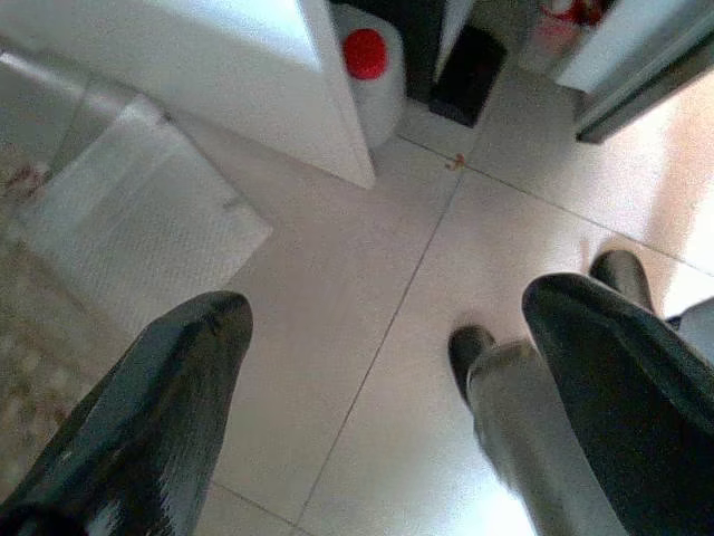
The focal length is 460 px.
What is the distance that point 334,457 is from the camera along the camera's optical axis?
0.617 metres

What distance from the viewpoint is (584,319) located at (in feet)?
0.263

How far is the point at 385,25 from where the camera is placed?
45.3cm

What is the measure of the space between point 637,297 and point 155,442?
26.30 inches

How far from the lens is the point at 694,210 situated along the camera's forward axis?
59.9 centimetres

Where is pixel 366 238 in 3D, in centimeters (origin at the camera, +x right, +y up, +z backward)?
(0.7, 3.9, -62.6)

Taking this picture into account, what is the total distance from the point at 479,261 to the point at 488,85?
24.2 cm

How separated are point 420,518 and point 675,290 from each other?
461mm

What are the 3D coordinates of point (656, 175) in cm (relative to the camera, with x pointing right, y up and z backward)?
(39.4, 12.1, -60.3)

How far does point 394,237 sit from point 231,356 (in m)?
0.540

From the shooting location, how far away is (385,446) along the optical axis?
2.004 feet

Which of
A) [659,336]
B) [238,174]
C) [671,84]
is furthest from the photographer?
[238,174]

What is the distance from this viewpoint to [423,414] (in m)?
0.608

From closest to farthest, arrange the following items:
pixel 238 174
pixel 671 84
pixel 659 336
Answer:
1. pixel 659 336
2. pixel 671 84
3. pixel 238 174

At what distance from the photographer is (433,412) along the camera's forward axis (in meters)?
0.607

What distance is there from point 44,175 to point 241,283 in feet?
1.156

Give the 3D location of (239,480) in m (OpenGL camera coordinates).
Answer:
(-0.169, -0.296, -0.626)

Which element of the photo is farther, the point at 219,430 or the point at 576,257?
the point at 576,257

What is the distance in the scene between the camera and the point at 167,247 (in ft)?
2.121

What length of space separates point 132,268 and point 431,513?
0.534 metres

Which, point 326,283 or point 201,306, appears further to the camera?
point 326,283

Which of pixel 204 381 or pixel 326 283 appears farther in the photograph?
pixel 326 283

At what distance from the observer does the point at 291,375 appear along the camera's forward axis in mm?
626
